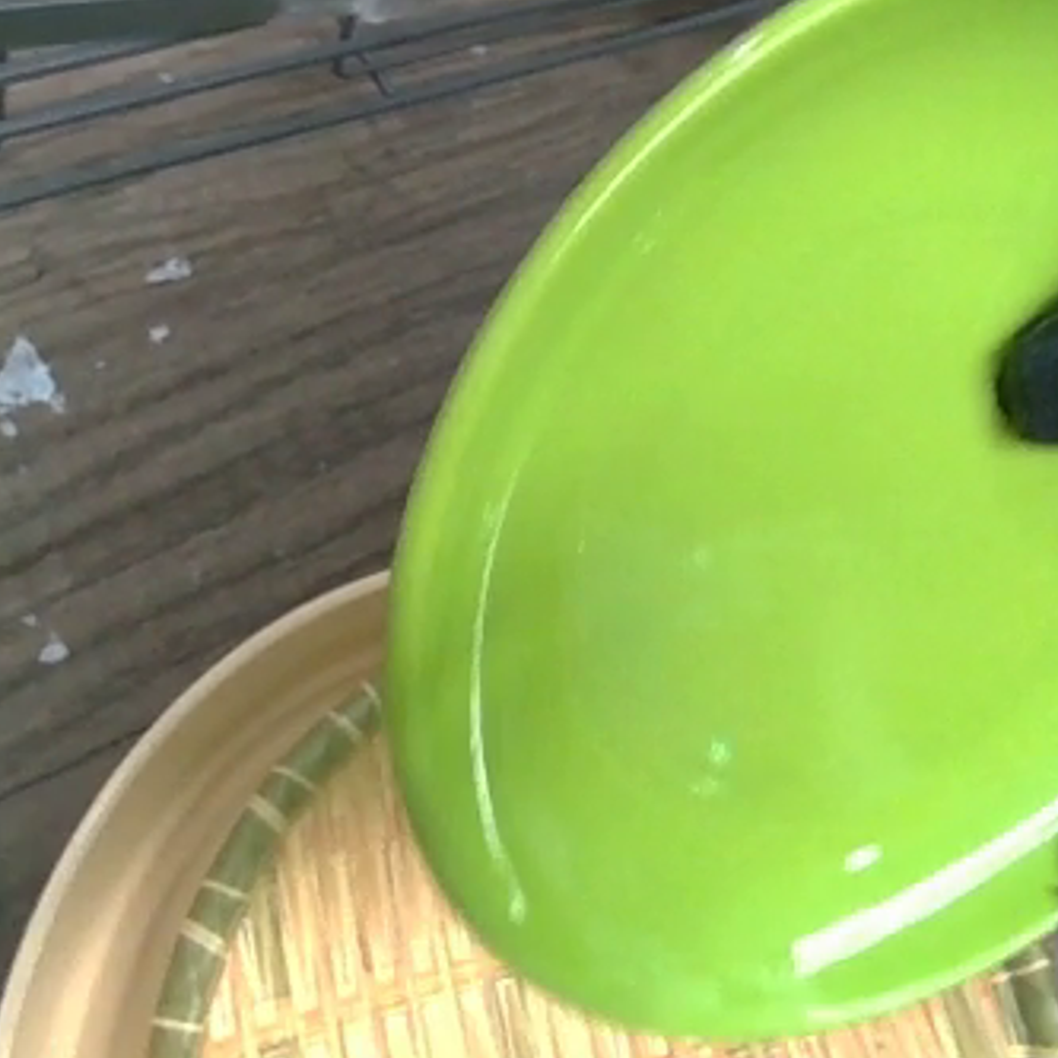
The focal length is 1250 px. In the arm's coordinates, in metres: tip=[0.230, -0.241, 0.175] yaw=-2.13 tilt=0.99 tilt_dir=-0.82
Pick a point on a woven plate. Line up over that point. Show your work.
Woven plate: at (243, 964)
Going straight down, the gripper lands at: (227, 964)
Offset right in the image ~ 0.004 m
Offset up in the image ~ 0.000 m
Image right, in the arm's axes = (cos(yaw), sin(yaw)) = (cos(-2.13), sin(-2.13)) = (-0.531, -0.848)
Image up, in the arm's axes = (-sin(yaw), cos(yaw)) = (0.848, -0.531)
Move = offset right * image right + offset up * image up = 0.004 * (-0.531, -0.848) + 0.000 * (0.848, -0.531) = (-0.002, -0.003) m
New position = tip + move = (0.230, -0.241) + (-0.002, -0.003) = (0.228, -0.244) m
Distance to move = sqrt((-0.002)**2 + (-0.003)**2) = 0.004 m
Lined up to begin with (within 0.02 m)? 0.004 < 0.02, so yes
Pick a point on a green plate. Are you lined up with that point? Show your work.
Green plate: at (773, 652)
Going straight down, the gripper lands at: (227, 964)
Offset right in the image ~ 0.054 m
Offset up in the image ~ 0.033 m
Image right, in the arm's axes = (cos(yaw), sin(yaw)) = (cos(-2.13), sin(-2.13)) = (-0.531, -0.848)
Image up, in the arm's axes = (-sin(yaw), cos(yaw)) = (0.848, -0.531)
Move = offset right * image right + offset up * image up = 0.054 * (-0.531, -0.848) + 0.033 * (0.848, -0.531) = (-0.001, -0.063) m
New position = tip + move = (0.230, -0.241) + (-0.001, -0.063) = (0.229, -0.304) m
Distance to move = sqrt((-0.001)**2 + (-0.063)**2) = 0.063 m
Lined up (within 0.02 m)? 0.063 >= 0.02, so no
